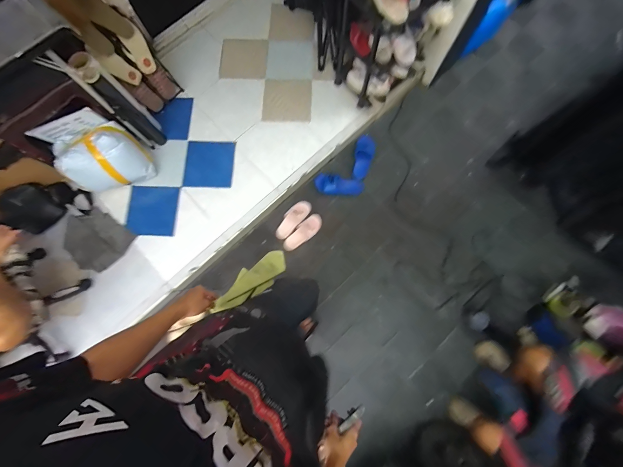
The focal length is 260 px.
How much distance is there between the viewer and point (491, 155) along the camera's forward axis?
5.339ft

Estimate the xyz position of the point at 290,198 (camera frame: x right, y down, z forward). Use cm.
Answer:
(-13.0, -21.6, 163.9)

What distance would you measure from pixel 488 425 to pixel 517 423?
0.407ft

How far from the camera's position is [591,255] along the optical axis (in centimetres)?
150.9

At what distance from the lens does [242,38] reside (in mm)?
1779

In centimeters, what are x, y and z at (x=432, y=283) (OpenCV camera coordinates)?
(68.0, 28.3, 147.2)

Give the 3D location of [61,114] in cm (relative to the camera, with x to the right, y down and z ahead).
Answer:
(-119.0, -56.8, 124.7)

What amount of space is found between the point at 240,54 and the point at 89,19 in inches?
33.58

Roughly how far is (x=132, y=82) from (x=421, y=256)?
1.827m

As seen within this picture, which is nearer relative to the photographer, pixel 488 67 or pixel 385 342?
pixel 385 342

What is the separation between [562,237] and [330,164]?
148.5cm

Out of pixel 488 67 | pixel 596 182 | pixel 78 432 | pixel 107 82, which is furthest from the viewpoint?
pixel 488 67

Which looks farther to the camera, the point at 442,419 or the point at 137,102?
the point at 137,102

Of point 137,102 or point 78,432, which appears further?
point 137,102

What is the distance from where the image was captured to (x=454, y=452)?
114.4 centimetres

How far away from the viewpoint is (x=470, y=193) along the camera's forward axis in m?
1.737

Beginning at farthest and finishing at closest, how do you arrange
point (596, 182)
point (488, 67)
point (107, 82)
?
point (488, 67), point (596, 182), point (107, 82)

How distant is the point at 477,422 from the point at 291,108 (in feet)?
6.032

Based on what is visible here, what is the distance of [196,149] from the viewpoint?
5.288 feet

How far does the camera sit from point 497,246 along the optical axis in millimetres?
1485

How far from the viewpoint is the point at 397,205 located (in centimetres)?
166.0

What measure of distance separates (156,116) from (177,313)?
156.3 cm

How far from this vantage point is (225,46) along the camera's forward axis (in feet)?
5.752
